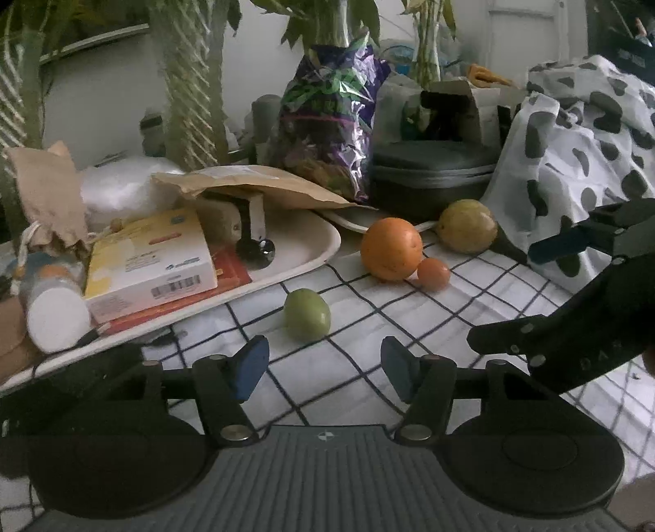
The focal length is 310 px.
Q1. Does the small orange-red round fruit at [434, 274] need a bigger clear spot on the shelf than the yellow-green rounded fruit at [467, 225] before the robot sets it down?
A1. no

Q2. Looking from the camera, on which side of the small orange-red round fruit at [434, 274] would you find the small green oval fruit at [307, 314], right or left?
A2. left

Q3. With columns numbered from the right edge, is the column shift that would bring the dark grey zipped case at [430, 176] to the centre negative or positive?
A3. positive

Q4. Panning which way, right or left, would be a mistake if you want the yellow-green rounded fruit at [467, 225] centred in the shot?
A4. left

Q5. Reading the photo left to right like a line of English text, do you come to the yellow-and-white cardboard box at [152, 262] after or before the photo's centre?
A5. before

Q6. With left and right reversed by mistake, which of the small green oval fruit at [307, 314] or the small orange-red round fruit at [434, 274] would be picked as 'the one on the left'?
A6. the small orange-red round fruit

